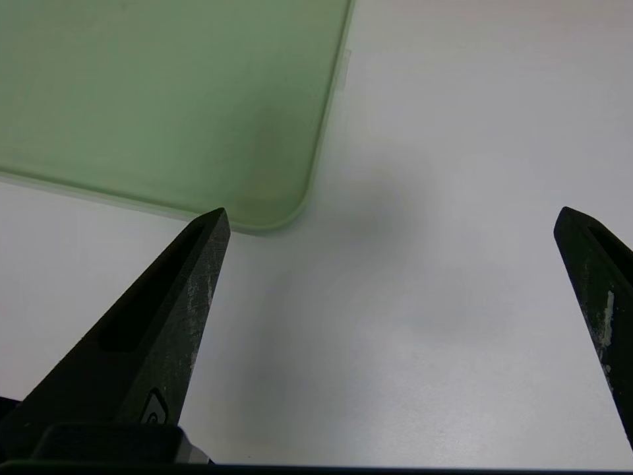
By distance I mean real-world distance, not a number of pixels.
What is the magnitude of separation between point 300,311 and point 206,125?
14.4 centimetres

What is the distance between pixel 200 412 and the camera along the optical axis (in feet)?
0.925

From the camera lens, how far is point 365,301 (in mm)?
279

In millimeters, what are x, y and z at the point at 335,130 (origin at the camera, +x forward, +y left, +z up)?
(295, -14, 73)

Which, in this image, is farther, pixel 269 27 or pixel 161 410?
pixel 269 27

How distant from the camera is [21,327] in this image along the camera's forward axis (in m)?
0.301

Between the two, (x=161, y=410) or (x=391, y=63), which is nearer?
(x=161, y=410)

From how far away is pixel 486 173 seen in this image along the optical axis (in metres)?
0.281

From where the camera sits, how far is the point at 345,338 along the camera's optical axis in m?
0.278

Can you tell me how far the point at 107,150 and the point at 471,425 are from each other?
1.004 feet

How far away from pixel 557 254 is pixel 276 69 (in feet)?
0.753

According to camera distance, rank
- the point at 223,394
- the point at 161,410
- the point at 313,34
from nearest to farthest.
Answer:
the point at 161,410, the point at 223,394, the point at 313,34

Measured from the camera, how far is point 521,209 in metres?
0.276

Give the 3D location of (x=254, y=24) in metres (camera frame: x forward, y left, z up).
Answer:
(0.309, 0.044, 0.152)

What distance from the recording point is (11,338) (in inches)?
11.85

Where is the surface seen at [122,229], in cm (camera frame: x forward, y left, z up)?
(30.2, 13.1, 0.6)

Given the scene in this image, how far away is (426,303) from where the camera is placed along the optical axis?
0.902 ft

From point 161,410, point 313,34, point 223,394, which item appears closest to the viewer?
point 161,410

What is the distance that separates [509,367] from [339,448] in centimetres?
12.0

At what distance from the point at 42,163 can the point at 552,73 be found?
0.361 meters

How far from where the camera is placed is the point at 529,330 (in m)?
0.266

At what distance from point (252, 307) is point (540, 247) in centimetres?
19.4

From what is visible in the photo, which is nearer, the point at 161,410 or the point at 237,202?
the point at 161,410
